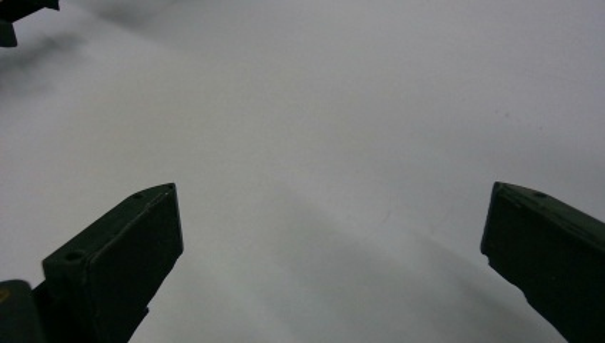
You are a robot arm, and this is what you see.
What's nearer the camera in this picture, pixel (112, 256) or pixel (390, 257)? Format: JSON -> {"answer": "pixel (112, 256)"}
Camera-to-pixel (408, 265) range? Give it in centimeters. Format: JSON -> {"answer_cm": 11.9}
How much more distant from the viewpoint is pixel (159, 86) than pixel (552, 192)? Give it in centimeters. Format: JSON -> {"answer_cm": 12.6}
